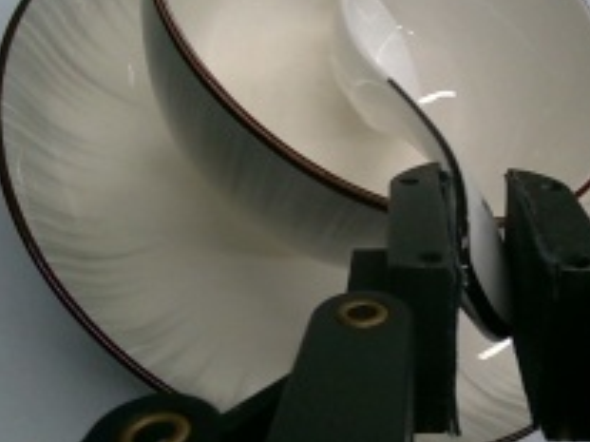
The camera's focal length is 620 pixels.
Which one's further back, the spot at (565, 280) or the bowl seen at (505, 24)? bowl seen at (505, 24)
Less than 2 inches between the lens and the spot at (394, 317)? no
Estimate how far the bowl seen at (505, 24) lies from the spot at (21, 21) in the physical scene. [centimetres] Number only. 12.4
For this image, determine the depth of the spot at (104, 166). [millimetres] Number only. 168
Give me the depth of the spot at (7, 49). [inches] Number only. 6.0
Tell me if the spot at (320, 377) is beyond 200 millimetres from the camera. no
